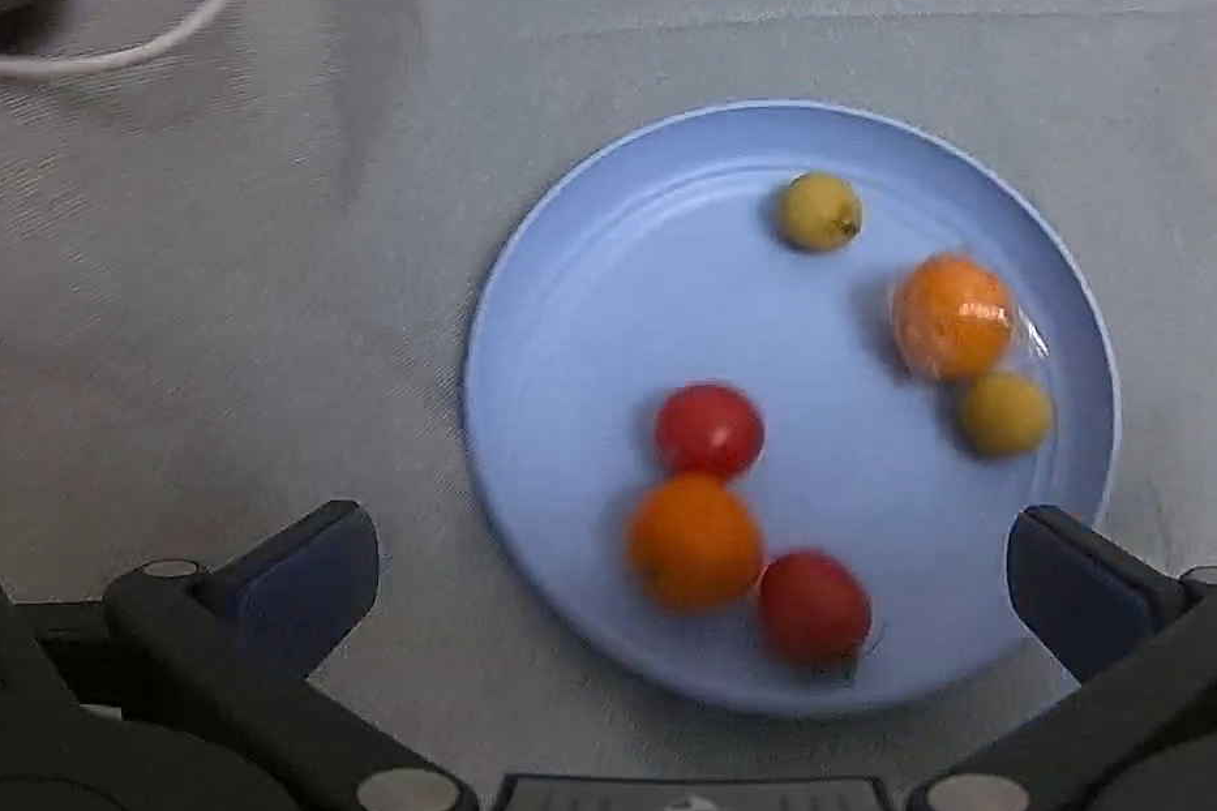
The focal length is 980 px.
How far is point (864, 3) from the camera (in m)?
0.40
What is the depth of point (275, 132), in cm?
25.9
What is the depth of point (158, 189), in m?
0.21
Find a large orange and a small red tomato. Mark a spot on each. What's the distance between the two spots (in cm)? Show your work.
Large orange: at (694, 545), depth ~ 24.8 cm
Small red tomato: at (708, 428), depth ~ 27.3 cm
Gap across the image ~ 2.8 cm
Depth gap = 27.3 - 24.8 = 2.5 cm
Distance = sqrt(gap across the image**2 + depth gap**2) = sqrt(2.8**2 + 2.5**2) = 3.8 cm
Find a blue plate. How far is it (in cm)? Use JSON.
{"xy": [650, 274], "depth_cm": 31.7}
